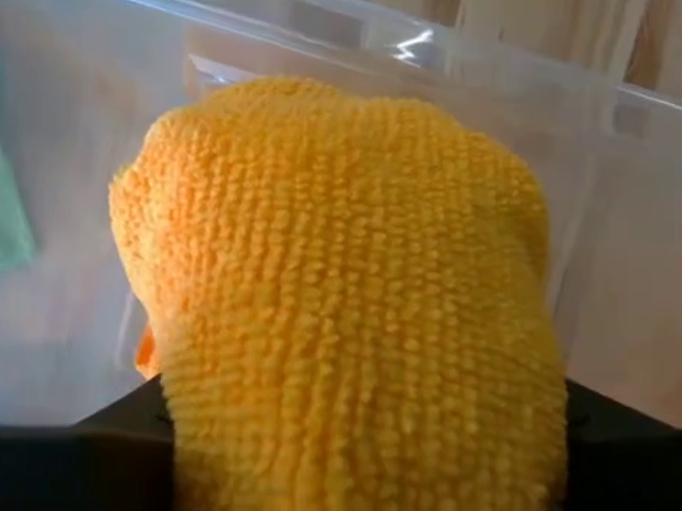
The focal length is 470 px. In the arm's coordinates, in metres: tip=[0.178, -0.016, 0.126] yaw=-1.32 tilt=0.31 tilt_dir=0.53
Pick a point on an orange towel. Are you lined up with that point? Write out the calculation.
Orange towel: at (348, 280)
Going straight down, the gripper lands at: (351, 277)
Offset right in the image ≈ 0.000 m
Offset up in the image ≈ 0.019 m
Image right, in the arm's axes = (cos(yaw), sin(yaw)) = (cos(-1.32), sin(-1.32)) = (0.248, -0.969)
Image up, in the arm's axes = (-sin(yaw), cos(yaw)) = (0.969, 0.248)
Move = offset right · image right + offset up · image up = 0.000 · (0.248, -0.969) + 0.019 · (0.969, 0.248) = (0.018, 0.005) m
Goal = tip + move = (0.178, -0.016) + (0.018, 0.005) = (0.196, -0.011) m
Distance to move = √(0.018² + 0.005²) = 0.019 m
Lined up (within 0.02 m)? 0.019 < 0.02, so yes
